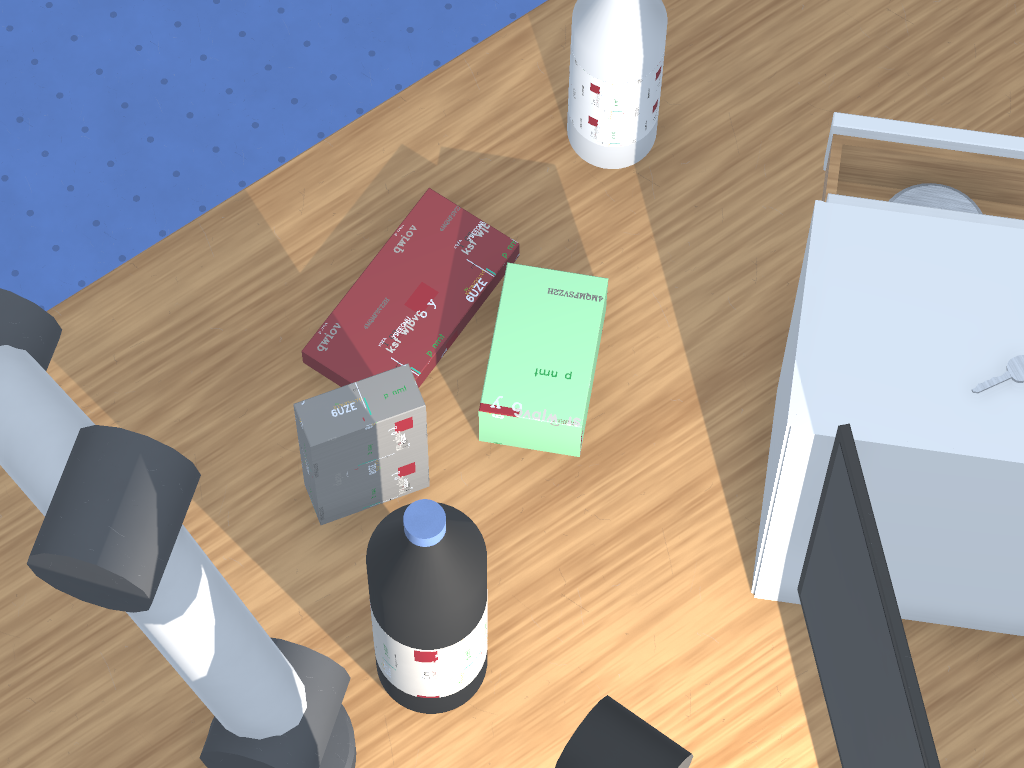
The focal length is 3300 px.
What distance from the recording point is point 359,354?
8.805ft

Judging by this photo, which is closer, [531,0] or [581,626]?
[581,626]

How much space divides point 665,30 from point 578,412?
311 millimetres

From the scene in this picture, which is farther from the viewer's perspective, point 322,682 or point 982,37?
point 982,37

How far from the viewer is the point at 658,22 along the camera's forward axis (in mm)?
2608

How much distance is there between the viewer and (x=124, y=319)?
2.722 m

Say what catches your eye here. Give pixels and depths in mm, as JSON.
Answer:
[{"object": "box", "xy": [363, 443], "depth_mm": 2531}]

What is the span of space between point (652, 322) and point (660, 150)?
6.29 inches

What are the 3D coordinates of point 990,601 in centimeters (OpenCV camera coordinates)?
(37.1, 16.9, 255.8)

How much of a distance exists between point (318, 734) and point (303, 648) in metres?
0.065

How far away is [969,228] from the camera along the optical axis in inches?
93.50

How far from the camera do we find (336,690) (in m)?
2.471

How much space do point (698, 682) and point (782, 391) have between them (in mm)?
245

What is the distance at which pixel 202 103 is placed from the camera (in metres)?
3.622

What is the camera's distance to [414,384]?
251.8 cm

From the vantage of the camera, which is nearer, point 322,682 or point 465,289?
point 322,682

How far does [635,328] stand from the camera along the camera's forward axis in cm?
272.2

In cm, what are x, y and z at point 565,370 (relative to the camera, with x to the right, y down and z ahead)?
(4.3, -1.1, 263.7)
